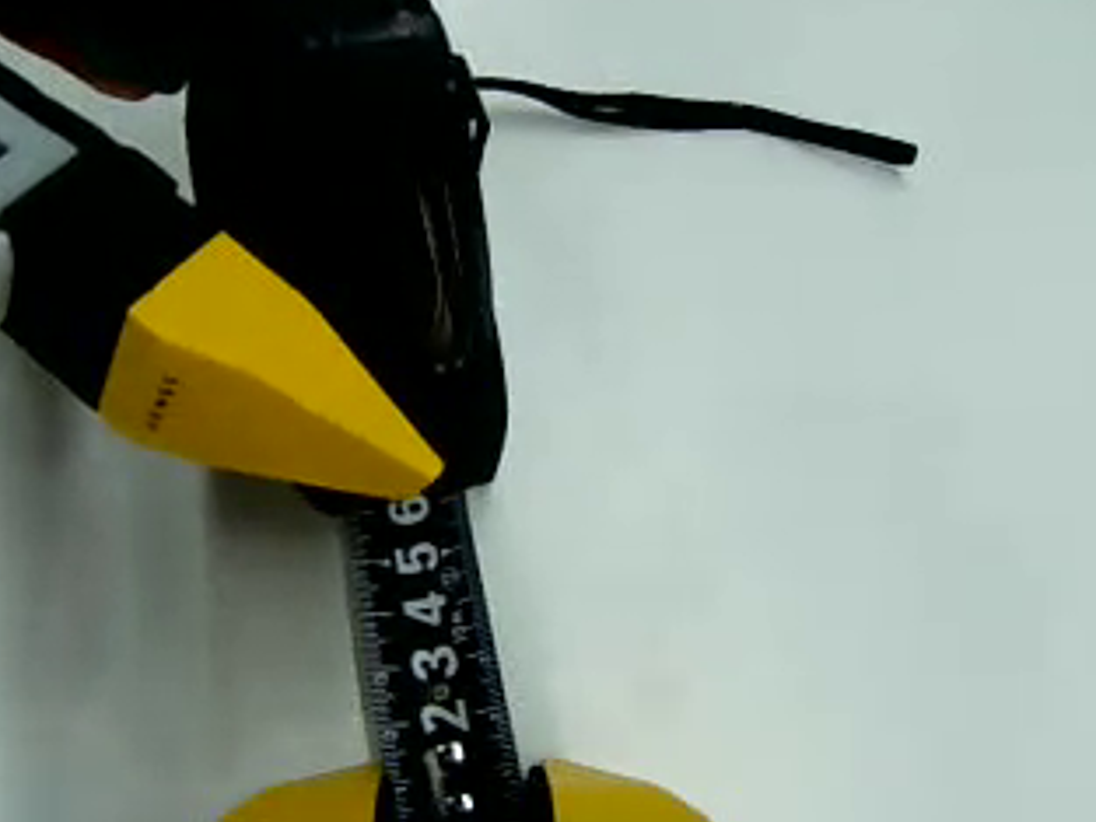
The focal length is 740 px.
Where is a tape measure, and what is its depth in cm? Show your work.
Position in the image: (435, 708)
Edges: (361, 686), (494, 658)
Apparent size = √((494 - 361)² + (686 - 658)²) = 136 px
Real size ≈ 2.2 cm
Distance = focal length · real size / apparent size = 740 · 2.2 / 136 = 12.0 cm
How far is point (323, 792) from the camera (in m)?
0.094
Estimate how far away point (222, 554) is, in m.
0.150
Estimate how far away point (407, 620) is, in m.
0.118
